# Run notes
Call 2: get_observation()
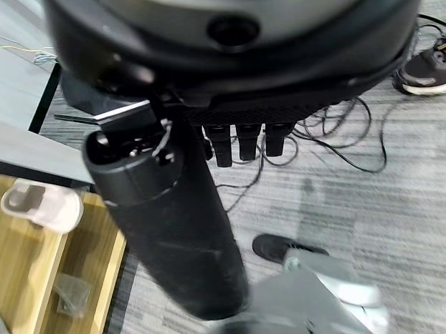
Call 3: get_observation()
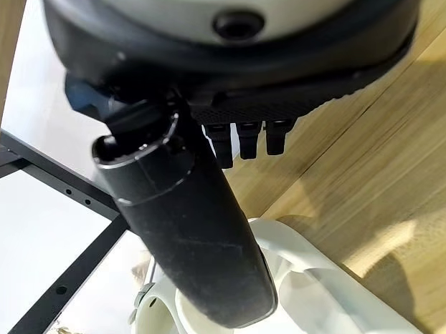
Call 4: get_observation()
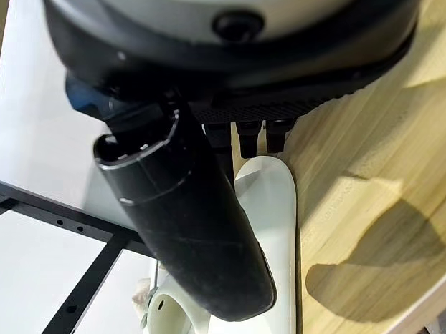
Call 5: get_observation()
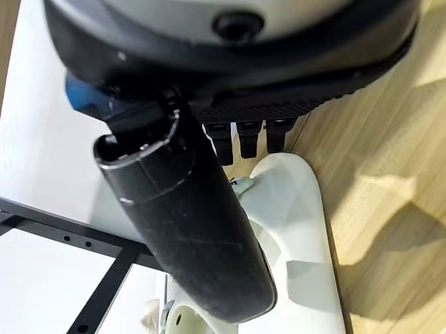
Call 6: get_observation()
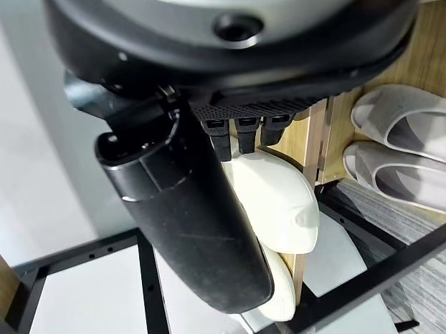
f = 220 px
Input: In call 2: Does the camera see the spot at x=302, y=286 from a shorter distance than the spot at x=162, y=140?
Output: No.
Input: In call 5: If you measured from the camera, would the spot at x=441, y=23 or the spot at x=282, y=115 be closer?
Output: That's the spot at x=282, y=115.
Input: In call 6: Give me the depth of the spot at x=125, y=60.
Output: The spot at x=125, y=60 sits about 1.8 inches away.
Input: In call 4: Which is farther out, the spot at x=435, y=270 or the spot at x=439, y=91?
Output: It would be the spot at x=439, y=91.
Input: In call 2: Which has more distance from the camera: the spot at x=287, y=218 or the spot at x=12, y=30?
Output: The spot at x=12, y=30, by depth.
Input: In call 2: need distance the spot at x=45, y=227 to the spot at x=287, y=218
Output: Looks like 22.9 inches.
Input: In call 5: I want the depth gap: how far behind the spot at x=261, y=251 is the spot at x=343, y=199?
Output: Around 2.9 inches, I think.
